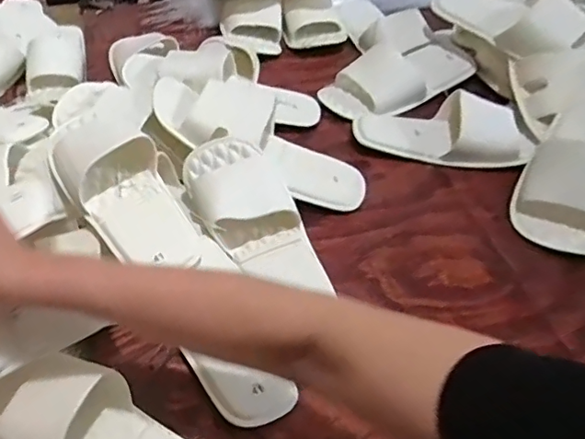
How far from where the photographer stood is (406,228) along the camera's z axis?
2.135 ft

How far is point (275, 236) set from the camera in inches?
22.32

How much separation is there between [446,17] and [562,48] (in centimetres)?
16.3

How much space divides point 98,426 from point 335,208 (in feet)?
1.20

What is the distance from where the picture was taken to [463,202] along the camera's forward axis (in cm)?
69.3

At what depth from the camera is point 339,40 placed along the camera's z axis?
0.92 metres

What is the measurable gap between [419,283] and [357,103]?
0.32 m

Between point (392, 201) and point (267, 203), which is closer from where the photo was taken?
point (267, 203)

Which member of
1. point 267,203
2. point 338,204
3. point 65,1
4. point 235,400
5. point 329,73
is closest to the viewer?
point 235,400

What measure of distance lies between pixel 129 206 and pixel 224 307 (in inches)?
8.24

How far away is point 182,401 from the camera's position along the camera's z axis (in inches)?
17.61

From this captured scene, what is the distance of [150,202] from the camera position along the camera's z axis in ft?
1.64

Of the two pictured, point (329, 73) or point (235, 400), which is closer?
point (235, 400)

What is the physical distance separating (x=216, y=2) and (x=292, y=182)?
17.83 inches

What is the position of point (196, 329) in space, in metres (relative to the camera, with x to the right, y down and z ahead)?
(-0.065, 0.074, 0.336)

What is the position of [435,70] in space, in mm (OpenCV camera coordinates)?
(208, -228, 910)

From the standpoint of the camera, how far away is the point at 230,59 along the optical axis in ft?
2.53

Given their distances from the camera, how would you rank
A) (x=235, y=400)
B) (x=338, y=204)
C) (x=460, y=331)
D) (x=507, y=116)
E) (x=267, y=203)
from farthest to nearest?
(x=507, y=116) > (x=338, y=204) > (x=267, y=203) > (x=235, y=400) > (x=460, y=331)

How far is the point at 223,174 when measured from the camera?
0.58m

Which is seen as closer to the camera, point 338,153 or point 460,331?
point 460,331

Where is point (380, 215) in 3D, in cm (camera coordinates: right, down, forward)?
(9.6, -0.1, 65.9)

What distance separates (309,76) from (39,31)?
0.47 metres

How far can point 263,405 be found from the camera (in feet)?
1.46
